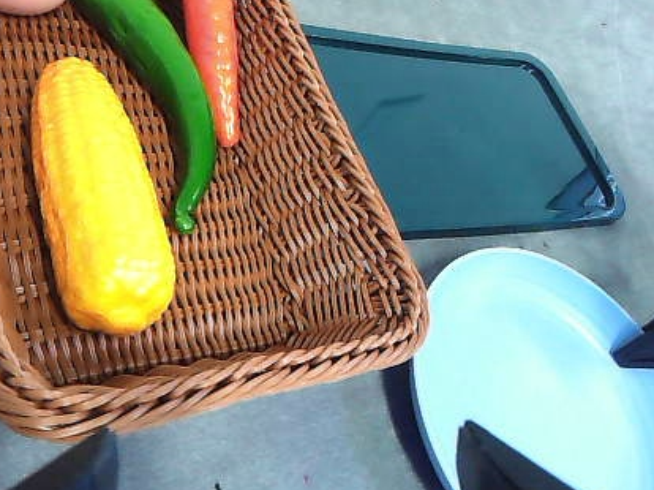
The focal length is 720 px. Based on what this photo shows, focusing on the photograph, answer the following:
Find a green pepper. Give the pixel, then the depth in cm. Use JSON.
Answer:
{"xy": [154, 51], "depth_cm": 38.0}

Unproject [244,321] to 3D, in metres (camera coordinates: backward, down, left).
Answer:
(-0.345, 0.037, 0.040)

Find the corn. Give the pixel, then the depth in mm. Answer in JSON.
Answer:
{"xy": [101, 195], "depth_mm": 286}

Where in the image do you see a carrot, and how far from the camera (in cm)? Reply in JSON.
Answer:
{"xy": [207, 3], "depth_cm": 39.3}

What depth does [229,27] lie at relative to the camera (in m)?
0.398

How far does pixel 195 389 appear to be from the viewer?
0.253 m

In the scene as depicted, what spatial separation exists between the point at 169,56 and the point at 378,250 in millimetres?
153

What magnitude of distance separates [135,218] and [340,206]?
107 mm

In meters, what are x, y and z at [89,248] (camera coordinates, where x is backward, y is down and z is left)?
(-0.275, 0.002, 0.093)

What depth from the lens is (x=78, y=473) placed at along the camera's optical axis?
3.91 inches

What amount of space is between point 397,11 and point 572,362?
30.8 centimetres

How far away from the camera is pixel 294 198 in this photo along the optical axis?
14.52 inches

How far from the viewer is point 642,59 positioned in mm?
771

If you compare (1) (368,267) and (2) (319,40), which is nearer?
(1) (368,267)

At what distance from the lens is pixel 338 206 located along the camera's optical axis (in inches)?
13.97

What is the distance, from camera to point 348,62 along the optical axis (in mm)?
517

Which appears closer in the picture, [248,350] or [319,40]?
[248,350]

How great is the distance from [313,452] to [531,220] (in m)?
0.261

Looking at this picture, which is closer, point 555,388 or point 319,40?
point 555,388

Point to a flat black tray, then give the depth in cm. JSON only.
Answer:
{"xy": [452, 130], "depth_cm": 53.3}

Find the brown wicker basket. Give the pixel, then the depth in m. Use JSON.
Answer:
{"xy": [248, 384], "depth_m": 0.264}

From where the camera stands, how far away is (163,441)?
1.009 ft
